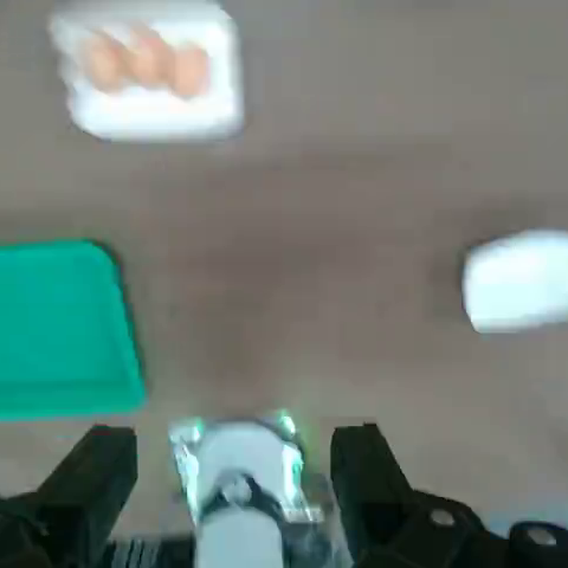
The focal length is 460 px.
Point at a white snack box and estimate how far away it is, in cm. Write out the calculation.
Position in the image: (137, 113)
Endpoints: (59, 71), (240, 71)
Span in pixels = 240 − 59 = 181 px
Actual span ≈ 19.6 cm
Depth = focal length × actual span ÷ span in pixels = 460 × 19.6 ÷ 181 = 49.8 cm
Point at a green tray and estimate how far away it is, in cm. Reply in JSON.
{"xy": [8, 331], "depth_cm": 62.9}
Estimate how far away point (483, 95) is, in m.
0.51
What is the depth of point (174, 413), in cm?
70.3
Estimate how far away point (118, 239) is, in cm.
57.5
